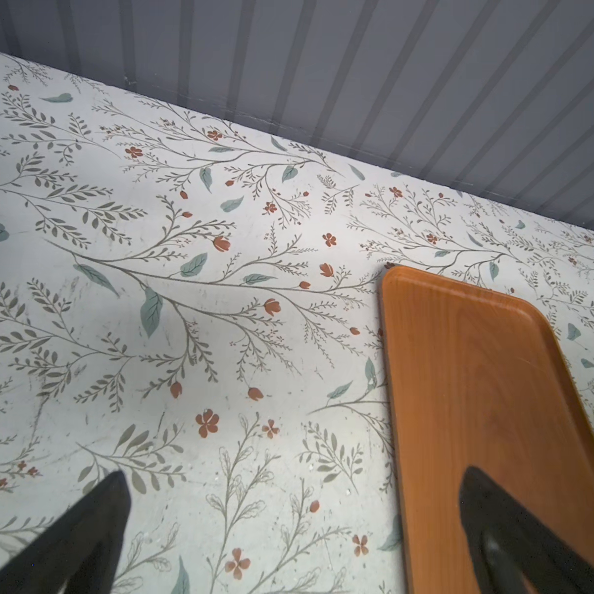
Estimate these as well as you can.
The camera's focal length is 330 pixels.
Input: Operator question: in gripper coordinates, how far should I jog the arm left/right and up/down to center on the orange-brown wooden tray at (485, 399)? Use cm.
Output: 18.1 centimeters right, 13.3 centimeters down
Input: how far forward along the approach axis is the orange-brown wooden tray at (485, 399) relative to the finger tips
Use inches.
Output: 6.9 inches
